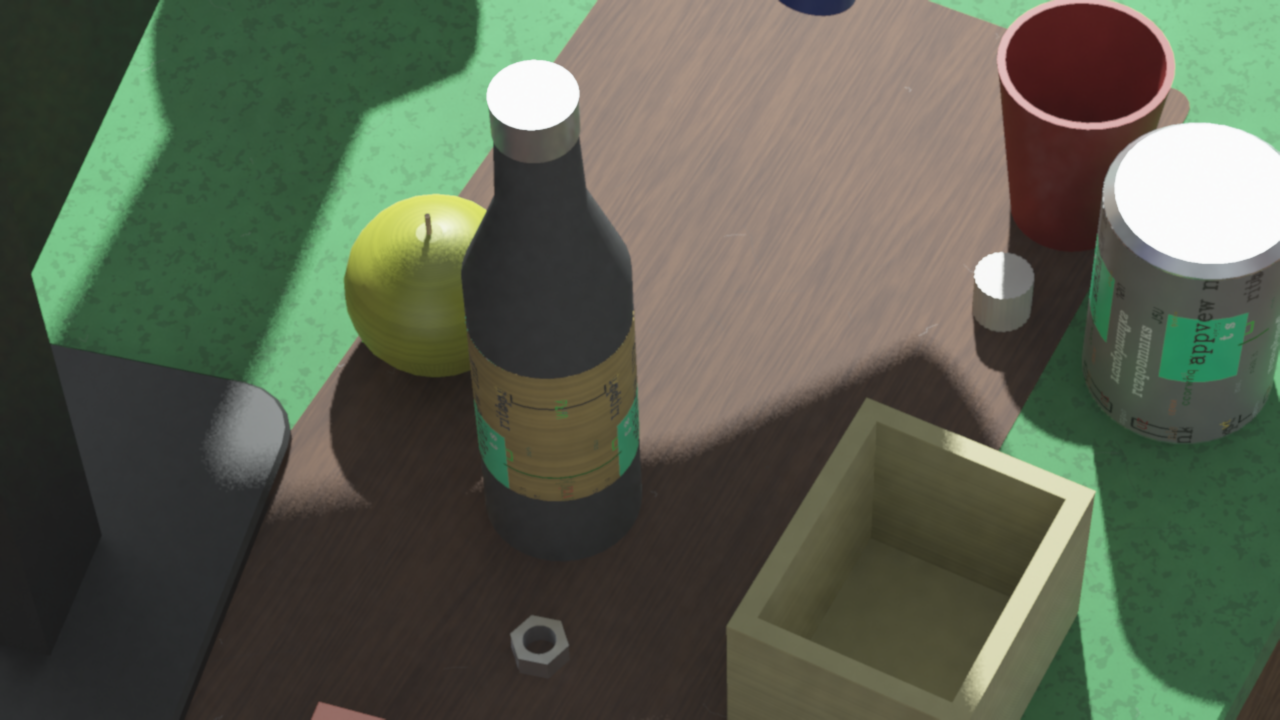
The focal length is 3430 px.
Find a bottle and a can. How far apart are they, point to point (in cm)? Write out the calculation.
Bottle: pixel (551, 332), depth ≈ 118.1 cm
Can: pixel (1186, 284), depth ≈ 123.6 cm
Gap in the image plane ≈ 22.8 cm
Depth gap = 123.6 − 118.1 = 5.5 cm
Distance = √(gap in the image plane² + depth gap²) = √(22.8² + 5.5²) = 23.5 cm
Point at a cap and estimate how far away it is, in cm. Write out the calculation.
Pixel: (1002, 292)
Opposite edges: (999, 330), (1006, 253)
Size in pixels = √((1006 − 999)² + (330 − 253)²) = 77 px
Actual size ≈ 3.1 cm
Distance from the camera = focal length × actual size / size in pixels = 3430 × 3.1 / 77 = 138.1 cm
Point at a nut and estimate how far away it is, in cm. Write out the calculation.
Pixel: (536, 633)
Opposite edges: (530, 616), (549, 677)
Size in pixels = √((549 − 530)² + (677 − 616)²) = 64 px
Actual size ≈ 2.4 cm
Distance from the camera = focal length × actual size / size in pixels = 3430 × 2.4 / 64 = 128.6 cm
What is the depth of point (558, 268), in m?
1.17
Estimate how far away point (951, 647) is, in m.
1.26
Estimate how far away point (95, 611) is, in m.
1.27
